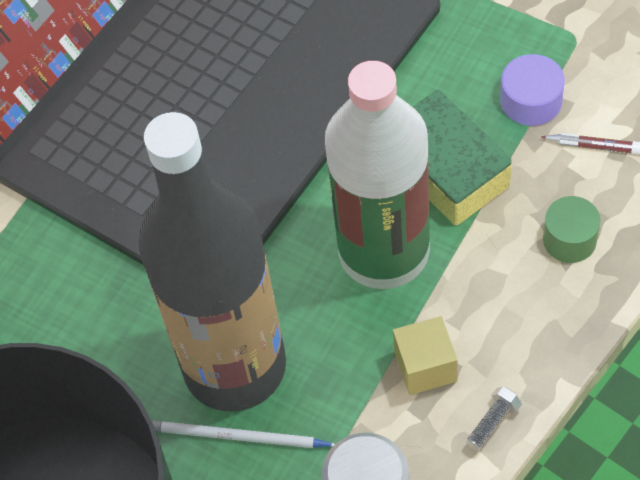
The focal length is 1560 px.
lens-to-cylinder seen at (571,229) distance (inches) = 45
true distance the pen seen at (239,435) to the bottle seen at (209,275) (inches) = 7
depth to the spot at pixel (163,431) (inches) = 43
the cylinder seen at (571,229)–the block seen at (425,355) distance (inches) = 6
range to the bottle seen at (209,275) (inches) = 37
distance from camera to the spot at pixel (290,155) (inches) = 47
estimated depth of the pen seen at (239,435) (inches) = 43
